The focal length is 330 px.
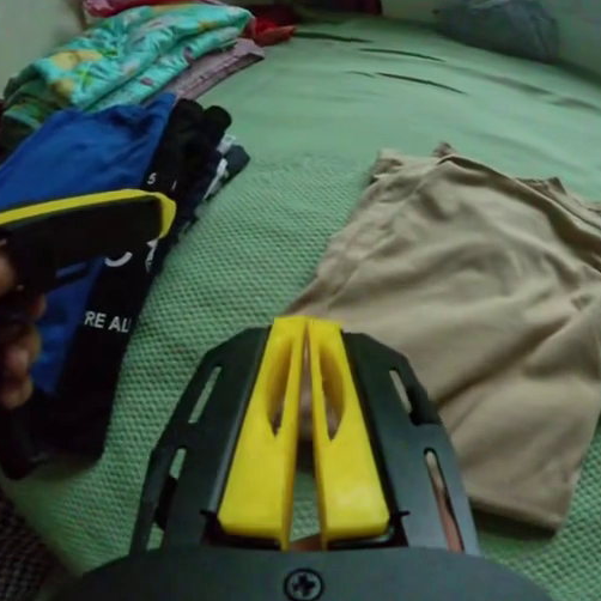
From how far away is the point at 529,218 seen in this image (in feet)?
0.949

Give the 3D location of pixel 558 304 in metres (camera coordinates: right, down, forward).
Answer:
(0.228, -0.001, 0.243)

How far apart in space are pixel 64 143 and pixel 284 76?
1.753ft

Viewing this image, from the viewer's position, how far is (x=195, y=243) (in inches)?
13.85

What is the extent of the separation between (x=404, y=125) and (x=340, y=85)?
0.717ft

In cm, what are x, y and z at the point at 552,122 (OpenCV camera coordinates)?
(48.2, -36.0, 49.3)

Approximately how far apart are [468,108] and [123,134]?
1.807 ft

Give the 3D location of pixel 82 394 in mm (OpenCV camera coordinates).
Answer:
(-188, 75, 244)

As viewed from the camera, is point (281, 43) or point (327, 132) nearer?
point (327, 132)

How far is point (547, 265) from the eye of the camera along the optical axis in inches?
10.34

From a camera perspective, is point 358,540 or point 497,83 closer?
point 358,540

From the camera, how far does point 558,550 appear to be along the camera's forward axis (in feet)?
0.497

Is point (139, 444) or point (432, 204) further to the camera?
point (432, 204)

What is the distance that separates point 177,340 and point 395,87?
607mm

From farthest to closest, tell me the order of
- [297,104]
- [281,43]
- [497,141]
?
[281,43]
[297,104]
[497,141]

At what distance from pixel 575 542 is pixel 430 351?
19.1 cm

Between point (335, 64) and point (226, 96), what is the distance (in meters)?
0.275

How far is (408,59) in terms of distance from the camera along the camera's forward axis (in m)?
0.696

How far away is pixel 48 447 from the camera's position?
234 millimetres

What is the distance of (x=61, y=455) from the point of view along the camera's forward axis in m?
0.248

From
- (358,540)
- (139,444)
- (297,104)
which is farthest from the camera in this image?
(297,104)

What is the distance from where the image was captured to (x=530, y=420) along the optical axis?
0.197 meters

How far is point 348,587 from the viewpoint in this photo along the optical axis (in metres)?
0.040
